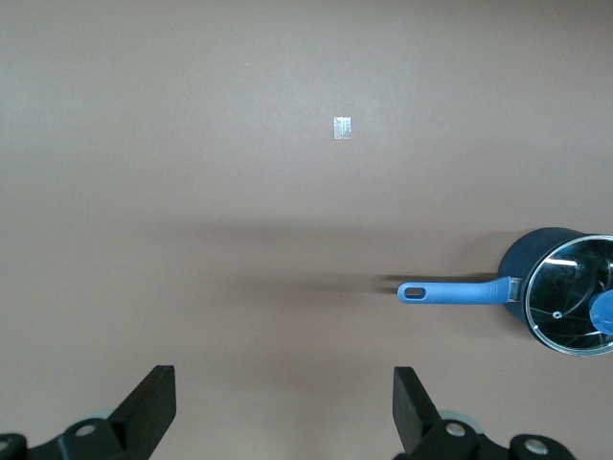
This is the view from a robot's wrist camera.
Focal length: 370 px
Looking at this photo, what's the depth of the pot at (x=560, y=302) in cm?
52.2cm

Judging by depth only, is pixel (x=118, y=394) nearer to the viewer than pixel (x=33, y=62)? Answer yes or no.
No

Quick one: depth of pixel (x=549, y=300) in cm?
52.3cm

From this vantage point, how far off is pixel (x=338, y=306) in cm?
58.8cm

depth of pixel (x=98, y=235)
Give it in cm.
56.6cm

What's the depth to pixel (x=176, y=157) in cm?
54.3cm

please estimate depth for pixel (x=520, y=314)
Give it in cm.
51.2cm

